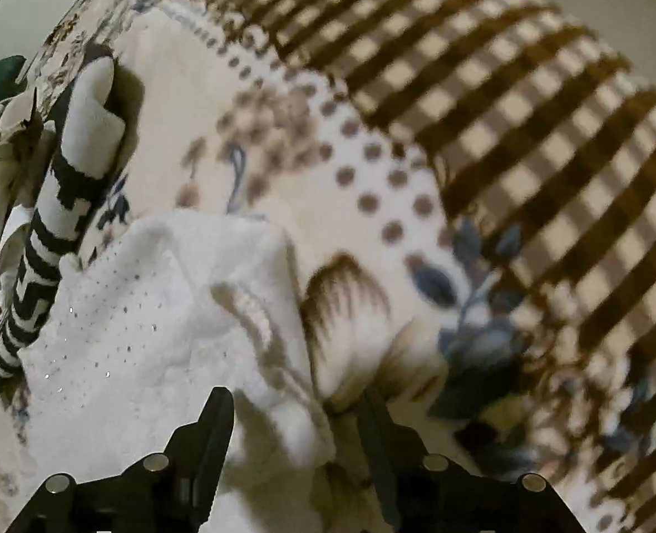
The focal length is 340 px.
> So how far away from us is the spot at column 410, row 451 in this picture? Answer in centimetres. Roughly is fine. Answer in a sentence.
The distance from the camera to the spot at column 410, row 451 is 8 centimetres.
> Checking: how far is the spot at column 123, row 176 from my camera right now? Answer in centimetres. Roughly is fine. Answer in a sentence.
Along the camera's viewing axis, the spot at column 123, row 176 is 28 centimetres out.
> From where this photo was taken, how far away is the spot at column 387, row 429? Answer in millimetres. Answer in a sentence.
The distance from the camera to the spot at column 387, row 429 is 94 millimetres.
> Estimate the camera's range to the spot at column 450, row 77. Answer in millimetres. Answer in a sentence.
The distance from the camera to the spot at column 450, row 77 is 174 millimetres.
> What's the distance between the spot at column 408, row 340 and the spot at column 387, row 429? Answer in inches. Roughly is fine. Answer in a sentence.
The spot at column 408, row 340 and the spot at column 387, row 429 sit about 3 inches from each other.
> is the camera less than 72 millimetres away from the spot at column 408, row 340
no
